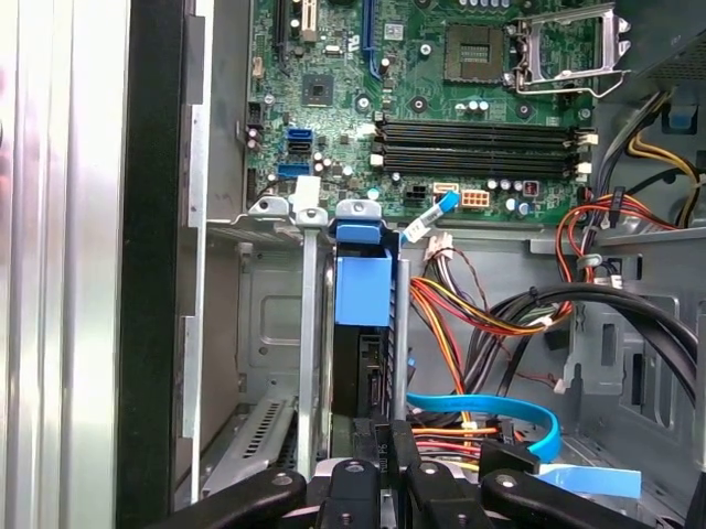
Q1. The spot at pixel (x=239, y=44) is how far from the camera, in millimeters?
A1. 290 millimeters

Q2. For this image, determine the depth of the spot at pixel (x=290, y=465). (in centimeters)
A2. 21 centimeters

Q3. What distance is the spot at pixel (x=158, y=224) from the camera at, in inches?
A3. 6 inches

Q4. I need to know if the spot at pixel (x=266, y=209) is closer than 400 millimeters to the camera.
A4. yes

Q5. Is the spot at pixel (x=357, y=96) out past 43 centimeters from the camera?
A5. no

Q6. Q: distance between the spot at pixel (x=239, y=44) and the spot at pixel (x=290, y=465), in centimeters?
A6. 26 centimeters

